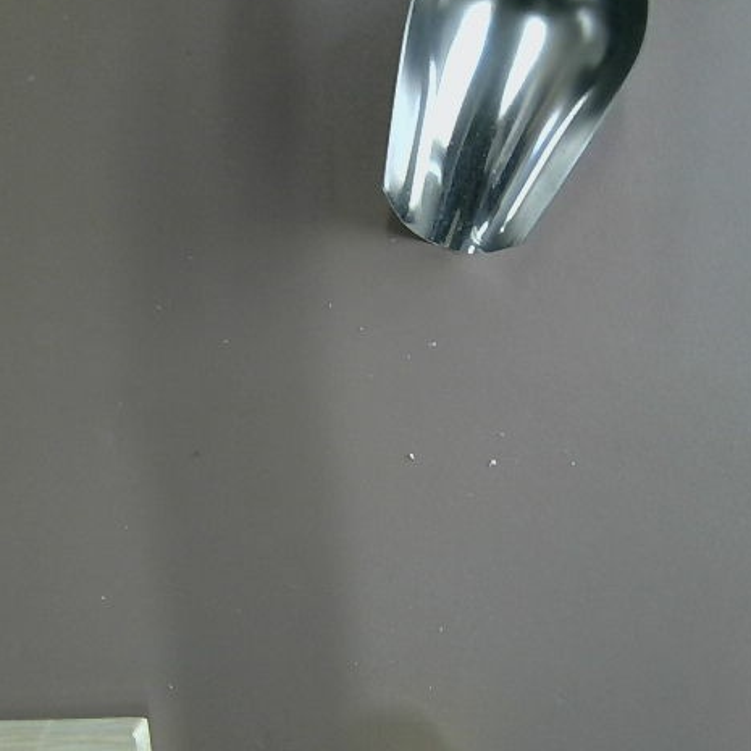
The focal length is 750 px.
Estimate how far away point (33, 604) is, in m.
0.38
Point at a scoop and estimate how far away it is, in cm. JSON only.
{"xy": [514, 65], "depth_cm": 32.2}
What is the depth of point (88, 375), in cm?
37.0
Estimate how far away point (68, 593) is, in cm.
38.0
